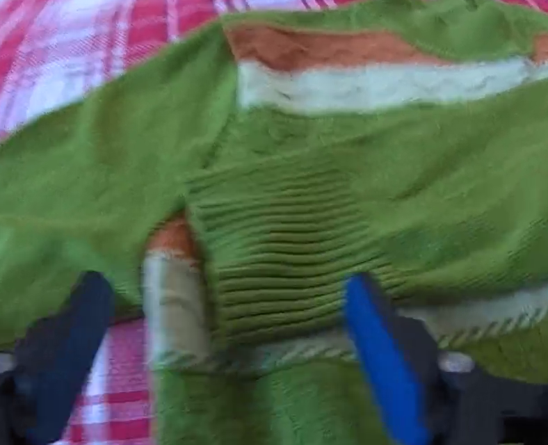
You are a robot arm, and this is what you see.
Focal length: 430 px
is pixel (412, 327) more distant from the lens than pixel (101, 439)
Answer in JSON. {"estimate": false}
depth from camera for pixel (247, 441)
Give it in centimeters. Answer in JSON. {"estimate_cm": 11.2}
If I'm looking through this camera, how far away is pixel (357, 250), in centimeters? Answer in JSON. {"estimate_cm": 14.4}
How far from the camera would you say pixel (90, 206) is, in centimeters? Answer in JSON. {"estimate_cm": 16.5}
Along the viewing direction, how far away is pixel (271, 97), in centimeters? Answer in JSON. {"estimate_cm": 20.7}
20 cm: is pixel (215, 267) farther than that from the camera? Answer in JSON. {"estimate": false}
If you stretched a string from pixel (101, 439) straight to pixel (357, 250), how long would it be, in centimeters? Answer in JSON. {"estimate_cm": 10.5}
